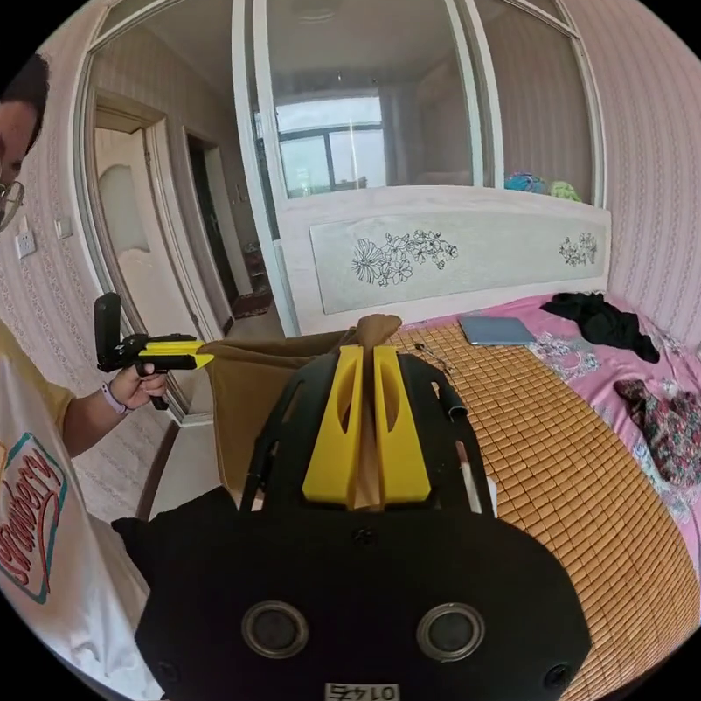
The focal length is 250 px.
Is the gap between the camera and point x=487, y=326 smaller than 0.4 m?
No.

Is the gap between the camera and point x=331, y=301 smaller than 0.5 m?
No.

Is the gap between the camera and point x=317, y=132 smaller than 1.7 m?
Yes.

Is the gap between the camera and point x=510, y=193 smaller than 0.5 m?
No.

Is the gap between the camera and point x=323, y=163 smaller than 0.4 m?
No.

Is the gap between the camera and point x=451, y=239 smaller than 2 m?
Yes.

